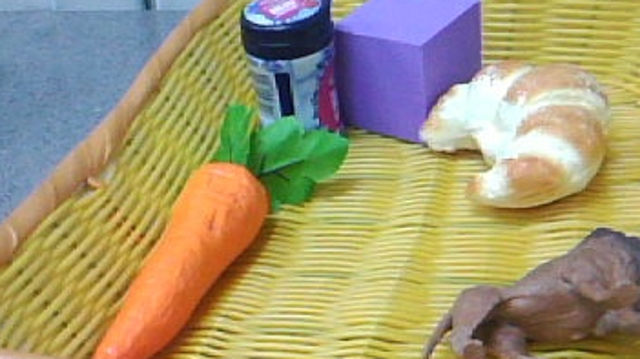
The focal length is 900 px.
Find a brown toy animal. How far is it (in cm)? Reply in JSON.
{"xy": [593, 292], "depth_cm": 33.2}
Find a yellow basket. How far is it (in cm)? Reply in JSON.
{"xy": [301, 347], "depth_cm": 36.6}
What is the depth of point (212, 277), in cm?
38.9
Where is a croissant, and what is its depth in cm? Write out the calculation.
Pixel: (536, 119)
Opposite edges: (422, 128), (605, 140)
Size in pixels = √((605 − 422)² + (140 − 128)²) = 183 px
Real size ≈ 9.5 cm
Depth = focal length × real size ÷ size in pixels = 900 × 9.5 ÷ 183 = 46.7 cm
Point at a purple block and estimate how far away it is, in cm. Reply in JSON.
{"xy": [411, 42], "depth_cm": 45.8}
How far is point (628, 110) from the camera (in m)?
0.50
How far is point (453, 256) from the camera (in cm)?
41.3
